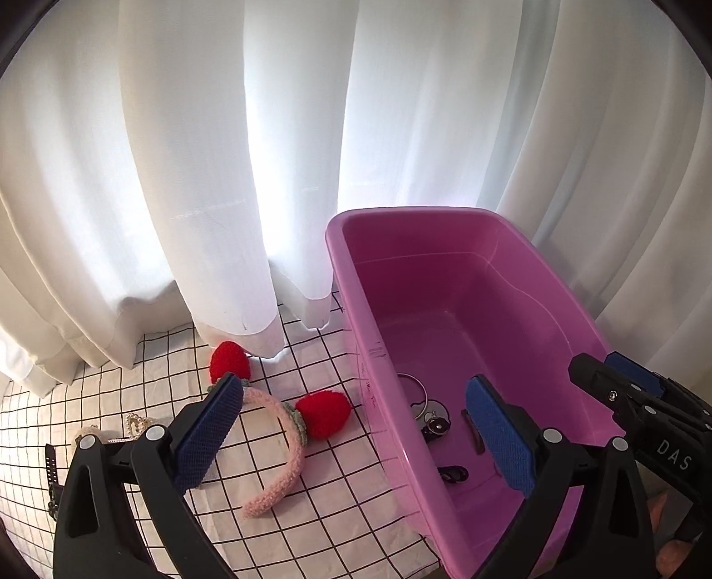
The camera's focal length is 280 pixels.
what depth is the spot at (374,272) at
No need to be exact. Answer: Around 356 millimeters
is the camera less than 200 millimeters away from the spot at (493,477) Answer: No
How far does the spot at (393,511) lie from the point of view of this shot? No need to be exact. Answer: Around 244 millimeters
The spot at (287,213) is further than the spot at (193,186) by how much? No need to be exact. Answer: Around 105 millimeters
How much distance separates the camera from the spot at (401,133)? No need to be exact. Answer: Around 287 millimeters
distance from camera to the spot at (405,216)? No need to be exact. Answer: Around 314 millimeters
